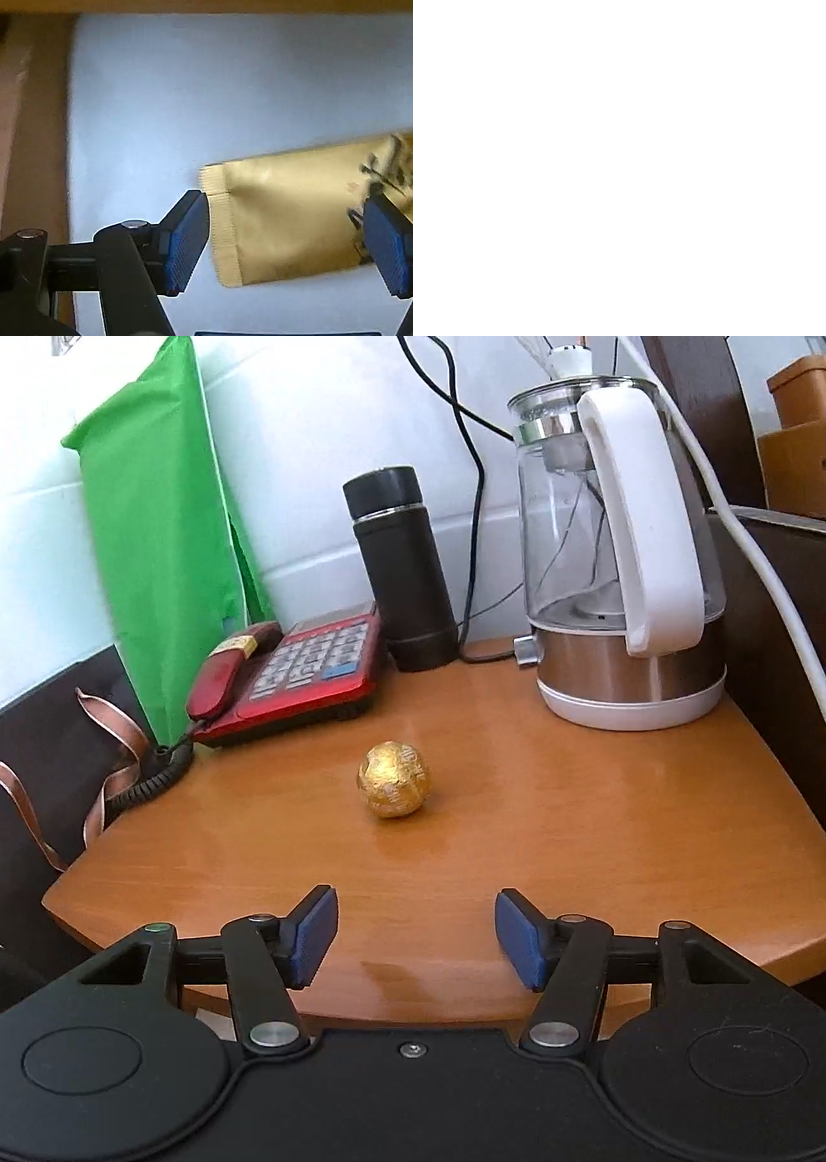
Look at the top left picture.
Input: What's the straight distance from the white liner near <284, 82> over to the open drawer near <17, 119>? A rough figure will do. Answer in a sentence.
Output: They're about 13 centimetres apart.
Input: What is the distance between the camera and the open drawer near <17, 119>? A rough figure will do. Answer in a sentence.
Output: It's roughly 21 centimetres from the lens.
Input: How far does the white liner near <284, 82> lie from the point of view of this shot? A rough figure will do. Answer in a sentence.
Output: The camera is 22 centimetres from the white liner near <284, 82>.
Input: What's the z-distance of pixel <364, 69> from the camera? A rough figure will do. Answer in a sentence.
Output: I'd estimate 22 centimetres.
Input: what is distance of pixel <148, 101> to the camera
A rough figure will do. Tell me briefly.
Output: Approximately 22 centimetres.
